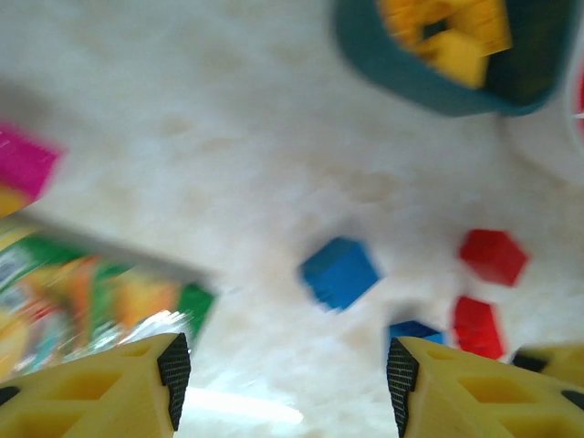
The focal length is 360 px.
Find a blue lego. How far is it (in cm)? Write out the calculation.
Pixel: (339, 273)
Edge pixels: (314, 294), (365, 253)
Span in pixels = sqrt((365 - 314)^2 + (294 - 253)^2) = 65 px
Actual span ≈ 4.3 cm
Depth = focal length * actual span / span in pixels = 360 * 4.3 / 65 = 23.8 cm
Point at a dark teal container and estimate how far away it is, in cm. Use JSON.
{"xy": [524, 73], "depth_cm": 26.2}
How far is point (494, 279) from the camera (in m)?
0.300
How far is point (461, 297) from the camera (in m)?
0.309
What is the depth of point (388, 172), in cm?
27.7
